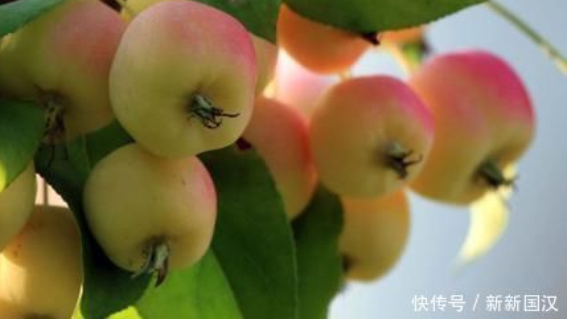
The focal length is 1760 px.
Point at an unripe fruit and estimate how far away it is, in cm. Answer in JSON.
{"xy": [184, 78], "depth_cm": 40.9}
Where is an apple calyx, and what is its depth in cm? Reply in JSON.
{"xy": [208, 111], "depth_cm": 41.0}
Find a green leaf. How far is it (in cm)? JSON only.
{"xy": [8, 12], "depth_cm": 41.5}
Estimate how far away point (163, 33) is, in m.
0.41
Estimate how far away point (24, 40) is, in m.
0.42
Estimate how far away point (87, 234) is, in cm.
43.2
